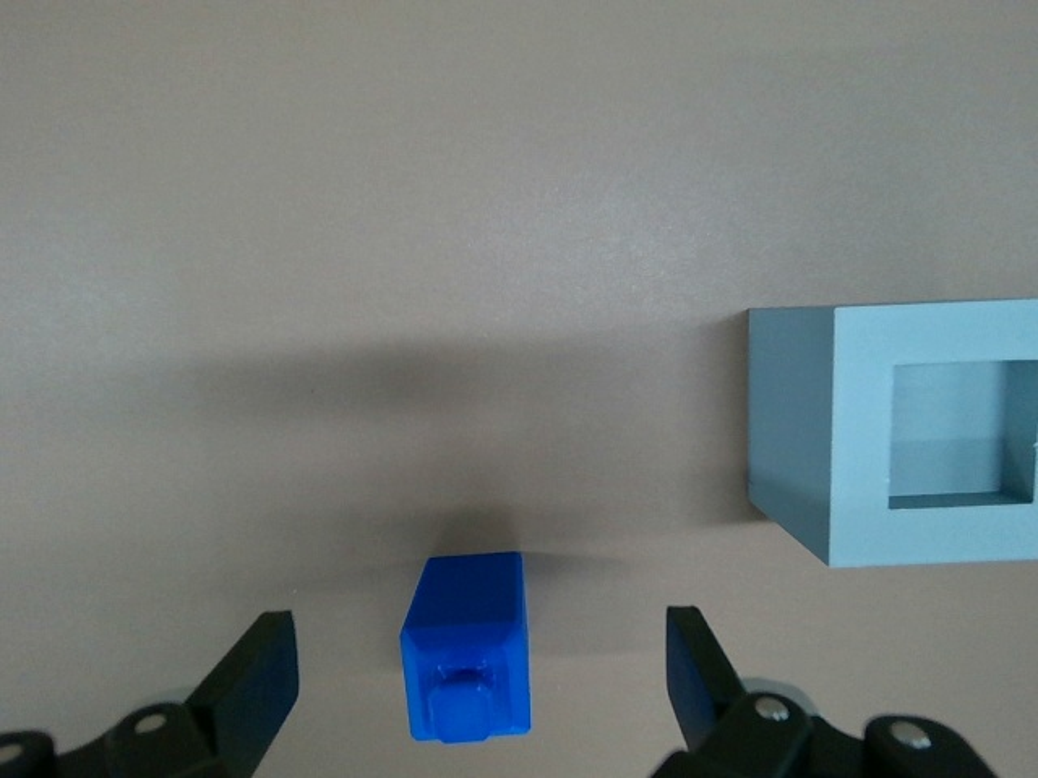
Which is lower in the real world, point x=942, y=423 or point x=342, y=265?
Point x=342, y=265.
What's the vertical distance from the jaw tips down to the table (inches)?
5.5 in.
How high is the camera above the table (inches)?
11.2 in.
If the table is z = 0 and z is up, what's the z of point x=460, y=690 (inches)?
3.4 in.
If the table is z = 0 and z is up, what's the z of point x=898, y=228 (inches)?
0.0 in.
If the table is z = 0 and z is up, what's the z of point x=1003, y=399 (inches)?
2.7 in.
